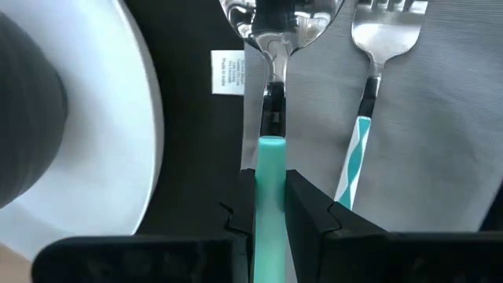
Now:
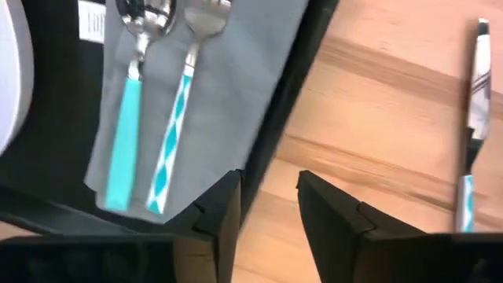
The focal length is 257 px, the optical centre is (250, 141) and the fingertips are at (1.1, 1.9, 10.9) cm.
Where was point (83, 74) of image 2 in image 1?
[218, 133]
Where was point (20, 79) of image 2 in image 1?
[155, 146]
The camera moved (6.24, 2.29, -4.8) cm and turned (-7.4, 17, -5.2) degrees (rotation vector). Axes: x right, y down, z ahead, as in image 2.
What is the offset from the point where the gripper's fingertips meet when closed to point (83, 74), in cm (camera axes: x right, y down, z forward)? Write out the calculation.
Match in image 1: (218, 133)
Lens distortion: small
Without the rotation = (218, 133) rotated by (7.4, -17, 5.2) degrees = (137, 90)
Parallax in x = 137 - 83 = 54 px
Pixels from centre = 137 - 250 = -113 px
Depth = (focal length * move right - pixels from centre * move ahead) / parallax = (257 * 6.24 - (-113) * (-4.8)) / 54 = (1603.68 - 542.4) / 54 = 1061.28 / 54 = 19.7 cm
Right of the camera ~ -13.0 cm
Down from the camera ~ -5.2 cm
Offset = (right, down, depth) - fingertips = (-13.0, -5.2, 19.7) - (1.1, 1.9, 10.9) = (-14.1, -7.1, 8.8) cm
Between the fingers? no
